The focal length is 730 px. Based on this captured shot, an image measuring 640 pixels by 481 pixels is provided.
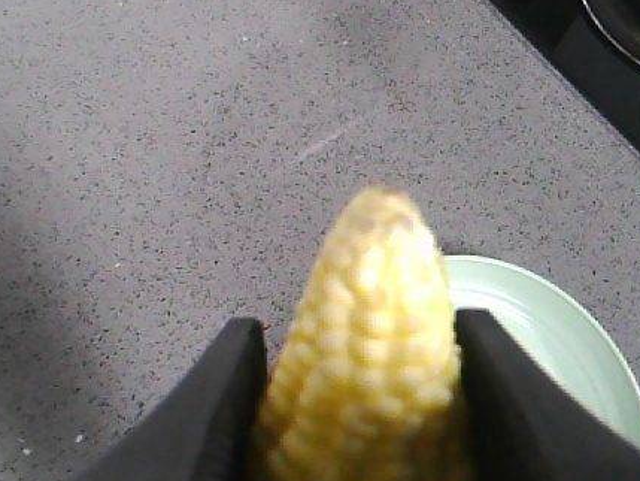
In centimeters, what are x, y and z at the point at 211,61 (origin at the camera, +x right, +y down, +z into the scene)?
(-7.3, -12.0, 49.1)

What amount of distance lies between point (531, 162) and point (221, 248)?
0.232 m

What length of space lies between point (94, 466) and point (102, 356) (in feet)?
1.093

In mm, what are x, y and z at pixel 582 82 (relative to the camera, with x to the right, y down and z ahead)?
(204, -122, 557)

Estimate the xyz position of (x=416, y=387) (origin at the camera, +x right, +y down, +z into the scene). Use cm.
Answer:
(1.2, 1.8, 9.3)

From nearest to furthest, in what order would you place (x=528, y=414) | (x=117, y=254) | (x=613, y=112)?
(x=528, y=414) → (x=117, y=254) → (x=613, y=112)

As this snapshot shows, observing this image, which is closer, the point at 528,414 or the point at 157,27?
the point at 528,414

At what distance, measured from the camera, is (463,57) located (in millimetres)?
546

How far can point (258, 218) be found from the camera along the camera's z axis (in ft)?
1.480

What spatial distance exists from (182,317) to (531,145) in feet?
0.905

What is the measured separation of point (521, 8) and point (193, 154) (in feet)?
0.981

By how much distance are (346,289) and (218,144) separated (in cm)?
38.5

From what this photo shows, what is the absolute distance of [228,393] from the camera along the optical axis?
9.5 cm

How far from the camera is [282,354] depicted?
0.329 ft

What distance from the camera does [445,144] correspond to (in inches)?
19.99

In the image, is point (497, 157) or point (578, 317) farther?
point (497, 157)

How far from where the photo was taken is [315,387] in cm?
9.3

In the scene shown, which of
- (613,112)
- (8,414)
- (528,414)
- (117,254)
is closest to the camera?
(528,414)

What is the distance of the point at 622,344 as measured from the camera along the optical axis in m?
0.473

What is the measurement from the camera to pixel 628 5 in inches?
22.94

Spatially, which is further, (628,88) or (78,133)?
(628,88)

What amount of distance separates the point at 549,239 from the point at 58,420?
0.317 m

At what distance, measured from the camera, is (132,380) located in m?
0.397
